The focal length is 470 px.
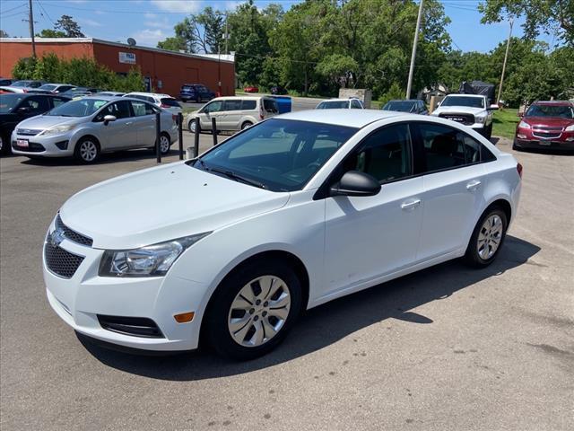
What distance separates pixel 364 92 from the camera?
168ft

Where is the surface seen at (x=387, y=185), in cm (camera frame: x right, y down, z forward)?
(82, -25, 387)

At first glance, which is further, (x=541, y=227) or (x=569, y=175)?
(x=569, y=175)

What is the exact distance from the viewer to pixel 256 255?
121 inches

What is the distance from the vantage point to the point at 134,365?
10.6 ft

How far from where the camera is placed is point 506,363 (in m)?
3.32

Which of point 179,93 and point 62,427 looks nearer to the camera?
point 62,427

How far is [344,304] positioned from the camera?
4184mm

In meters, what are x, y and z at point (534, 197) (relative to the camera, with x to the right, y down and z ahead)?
(4.74, -0.35, 9.05)

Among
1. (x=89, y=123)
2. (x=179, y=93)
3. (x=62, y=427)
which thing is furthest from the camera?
(x=179, y=93)

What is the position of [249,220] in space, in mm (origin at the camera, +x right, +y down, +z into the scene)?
(-240, 32, 3053)

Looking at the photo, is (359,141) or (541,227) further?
(541,227)

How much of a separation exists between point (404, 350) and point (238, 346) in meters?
1.22

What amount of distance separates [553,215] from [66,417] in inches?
298

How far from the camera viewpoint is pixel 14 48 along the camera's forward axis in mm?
43656

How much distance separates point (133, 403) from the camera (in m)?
2.83

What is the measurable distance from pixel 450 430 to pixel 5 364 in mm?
2923

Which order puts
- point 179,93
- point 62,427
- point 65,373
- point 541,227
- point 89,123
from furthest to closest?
point 179,93 → point 89,123 → point 541,227 → point 65,373 → point 62,427

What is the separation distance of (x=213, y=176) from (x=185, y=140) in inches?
556

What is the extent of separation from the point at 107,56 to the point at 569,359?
42742mm

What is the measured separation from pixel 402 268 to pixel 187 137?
50.4ft

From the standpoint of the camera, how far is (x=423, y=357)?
11.0 ft

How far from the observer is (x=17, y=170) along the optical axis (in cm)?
1061
